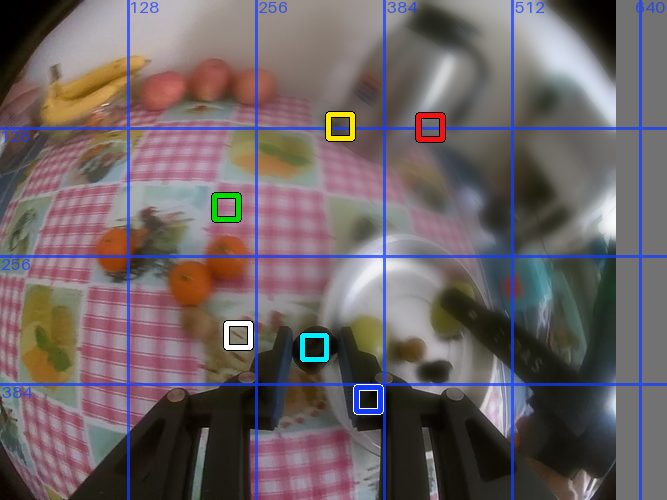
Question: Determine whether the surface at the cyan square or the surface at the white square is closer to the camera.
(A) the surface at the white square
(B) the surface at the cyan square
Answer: B

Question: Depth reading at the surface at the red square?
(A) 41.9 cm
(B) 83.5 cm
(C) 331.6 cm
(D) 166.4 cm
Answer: A

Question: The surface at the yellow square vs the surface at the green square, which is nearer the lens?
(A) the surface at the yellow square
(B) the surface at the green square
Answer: B

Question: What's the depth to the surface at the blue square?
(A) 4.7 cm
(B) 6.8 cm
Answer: B

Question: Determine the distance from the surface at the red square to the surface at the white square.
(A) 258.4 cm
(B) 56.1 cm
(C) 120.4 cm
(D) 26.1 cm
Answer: B

